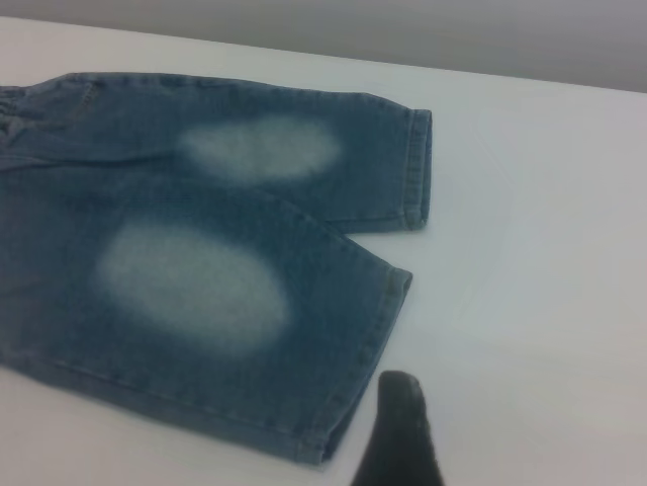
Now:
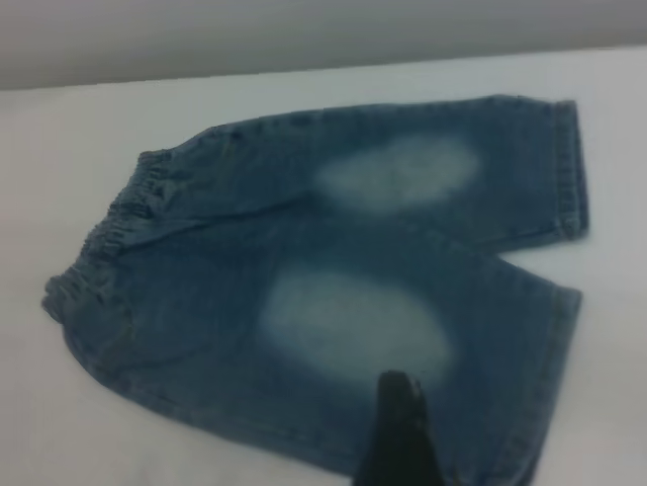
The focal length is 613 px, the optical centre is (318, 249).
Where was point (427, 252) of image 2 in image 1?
[279, 222]
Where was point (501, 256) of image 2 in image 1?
[348, 236]
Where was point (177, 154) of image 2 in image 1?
[31, 93]
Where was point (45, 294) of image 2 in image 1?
out of view
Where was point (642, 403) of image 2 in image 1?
[451, 375]
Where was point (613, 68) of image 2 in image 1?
[466, 89]
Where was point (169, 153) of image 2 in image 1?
[23, 90]
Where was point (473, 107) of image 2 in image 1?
[341, 101]
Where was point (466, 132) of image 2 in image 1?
[332, 121]
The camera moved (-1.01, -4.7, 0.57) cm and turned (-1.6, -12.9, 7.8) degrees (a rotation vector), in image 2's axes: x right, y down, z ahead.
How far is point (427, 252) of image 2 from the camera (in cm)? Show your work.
Match in image 1: (279, 222)
Lens distortion: small
Without the rotation = (279, 222) rotated by (1.6, 12.9, -7.8) degrees = (413, 201)
Parallax in y = 201 - 252 = -51 px
Pixels from centre = 201 - 249 = -48 px
Depth = (focal length × move down - pixels from centre × move ahead) / parallax = (613 × (-4.7) - (-48) × 0.57) / (-51) = (-2881.1 - (-27.36)) / (-51) = -2853.74 / (-51) = 56.0 cm
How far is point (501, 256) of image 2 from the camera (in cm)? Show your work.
Match in image 1: (348, 236)
Lens distortion: small
Without the rotation = (348, 236) rotated by (1.6, 12.9, -7.8) degrees = (487, 204)
Parallax in y = 204 - 256 = -52 px
Pixels from centre = 204 - 249 = -45 px
Depth = (focal length × move down - pixels from centre × move ahead) / parallax = (613 × (-4.7) - (-45) × 0.57) / (-52) = (-2881.1 - (-25.65)) / (-52) = -2855.45 / (-52) = 54.9 cm
